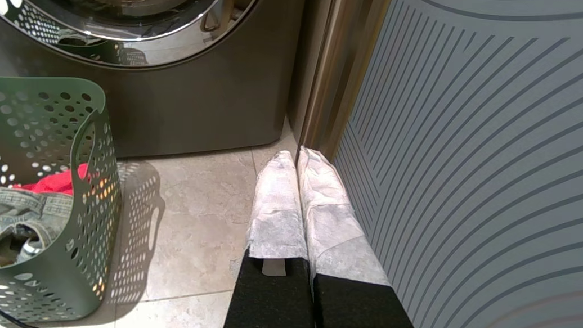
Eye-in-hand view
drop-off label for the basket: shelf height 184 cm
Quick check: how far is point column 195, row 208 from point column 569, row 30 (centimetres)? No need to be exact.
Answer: Measured in 3D, the distance from point column 195, row 208 to point column 569, row 30 is 78 centimetres.
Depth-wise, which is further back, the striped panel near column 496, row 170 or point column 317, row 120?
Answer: When the striped panel near column 496, row 170 and point column 317, row 120 are compared by camera distance, the farther is point column 317, row 120.
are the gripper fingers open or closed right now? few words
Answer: Closed, or nearly so
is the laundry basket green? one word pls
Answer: Yes
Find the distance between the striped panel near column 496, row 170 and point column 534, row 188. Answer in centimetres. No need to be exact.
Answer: The segment joining the striped panel near column 496, row 170 and point column 534, row 188 has a length of 3 centimetres.
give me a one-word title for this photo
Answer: Laundry
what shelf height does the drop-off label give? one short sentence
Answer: The label gives a shelf height of 184 cm.
